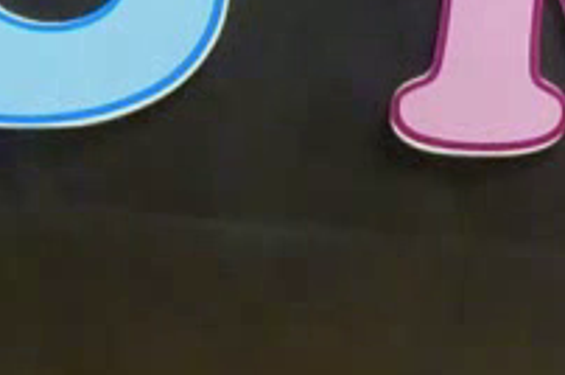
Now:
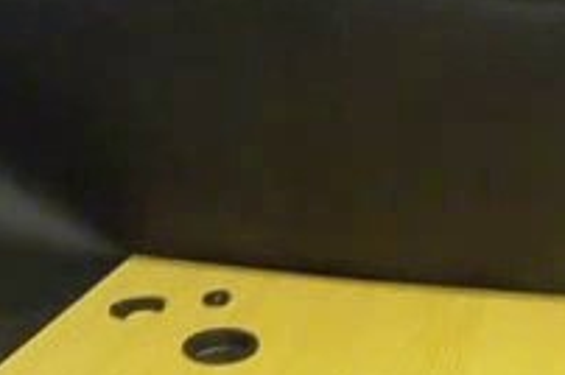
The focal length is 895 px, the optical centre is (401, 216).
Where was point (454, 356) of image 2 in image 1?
out of view
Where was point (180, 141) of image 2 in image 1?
out of view
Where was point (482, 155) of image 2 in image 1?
[217, 348]
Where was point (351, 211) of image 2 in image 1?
out of view
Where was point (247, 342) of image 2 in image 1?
out of view
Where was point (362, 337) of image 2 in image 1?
out of view
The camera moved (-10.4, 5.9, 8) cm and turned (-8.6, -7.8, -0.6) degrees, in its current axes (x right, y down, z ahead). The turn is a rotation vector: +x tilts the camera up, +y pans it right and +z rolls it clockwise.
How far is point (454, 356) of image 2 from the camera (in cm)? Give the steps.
Same point in image 1: out of view, so can't triangulate
Estimated depth: about 60.7 cm
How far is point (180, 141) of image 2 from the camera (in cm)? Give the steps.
Same point in image 1: out of view, so can't triangulate
Estimated depth: about 64.3 cm
